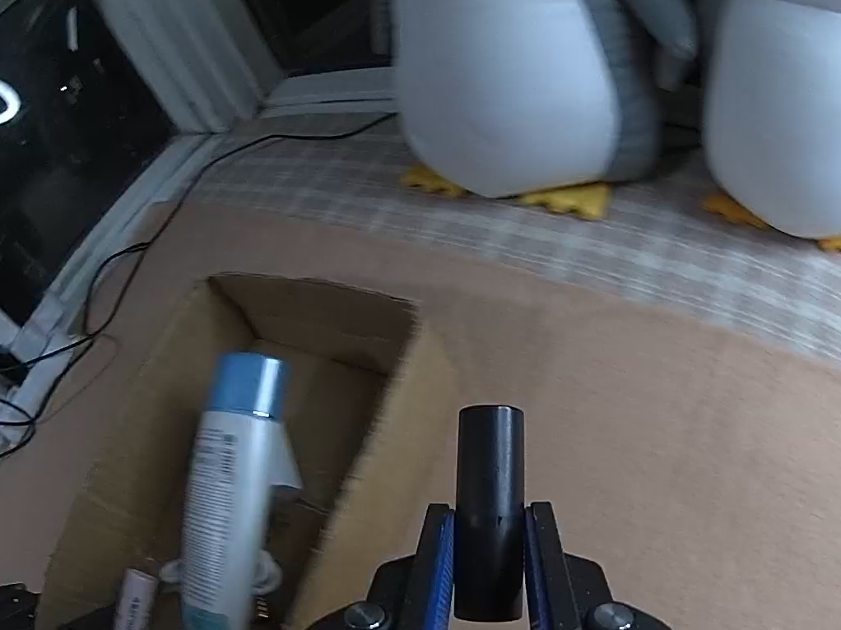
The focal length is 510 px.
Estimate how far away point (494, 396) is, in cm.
25.6
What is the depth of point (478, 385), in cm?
26.1
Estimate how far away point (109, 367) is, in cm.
35.4
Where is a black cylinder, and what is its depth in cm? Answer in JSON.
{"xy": [487, 509], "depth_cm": 11.6}
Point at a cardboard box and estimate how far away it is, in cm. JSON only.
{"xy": [350, 502], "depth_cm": 17.3}
